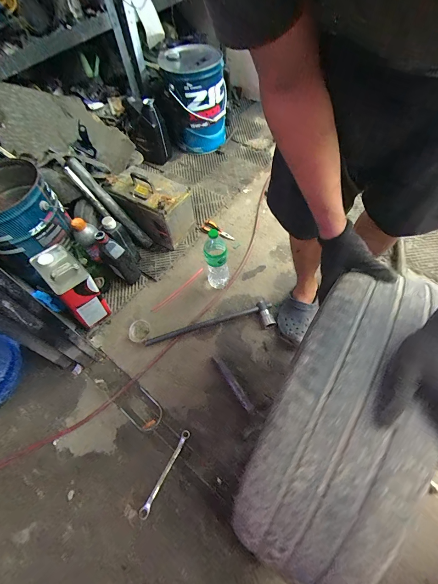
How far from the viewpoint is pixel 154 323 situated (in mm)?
984

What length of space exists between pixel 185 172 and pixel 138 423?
108.1cm

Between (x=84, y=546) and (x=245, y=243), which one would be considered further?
(x=245, y=243)

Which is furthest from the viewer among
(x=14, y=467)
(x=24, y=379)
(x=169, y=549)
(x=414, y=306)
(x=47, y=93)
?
(x=47, y=93)

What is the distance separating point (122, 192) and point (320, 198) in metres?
0.790

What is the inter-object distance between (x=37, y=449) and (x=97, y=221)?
739 millimetres

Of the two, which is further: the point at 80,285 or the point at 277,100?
the point at 80,285

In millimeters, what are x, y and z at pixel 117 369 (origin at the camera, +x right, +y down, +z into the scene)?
(-327, 249, 922)

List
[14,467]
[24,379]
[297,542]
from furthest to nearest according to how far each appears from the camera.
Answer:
1. [24,379]
2. [14,467]
3. [297,542]

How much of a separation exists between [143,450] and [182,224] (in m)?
0.769

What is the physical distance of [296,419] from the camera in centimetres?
35.0

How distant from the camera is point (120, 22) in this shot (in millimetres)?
1059

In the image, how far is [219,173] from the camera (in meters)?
1.354

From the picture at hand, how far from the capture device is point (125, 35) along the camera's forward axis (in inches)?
43.09

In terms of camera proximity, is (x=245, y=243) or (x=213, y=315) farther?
(x=245, y=243)

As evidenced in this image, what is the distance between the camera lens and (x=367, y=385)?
1.109 ft

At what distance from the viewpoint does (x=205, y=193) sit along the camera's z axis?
50.15 inches

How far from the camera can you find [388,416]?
12.18 inches

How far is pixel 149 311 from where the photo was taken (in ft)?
3.297

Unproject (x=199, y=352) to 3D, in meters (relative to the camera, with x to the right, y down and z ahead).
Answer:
(-0.063, 0.199, 0.944)

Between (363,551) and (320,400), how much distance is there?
6.16 inches

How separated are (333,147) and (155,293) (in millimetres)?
780

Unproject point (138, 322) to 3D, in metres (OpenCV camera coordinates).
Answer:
(-0.270, 0.103, 0.967)
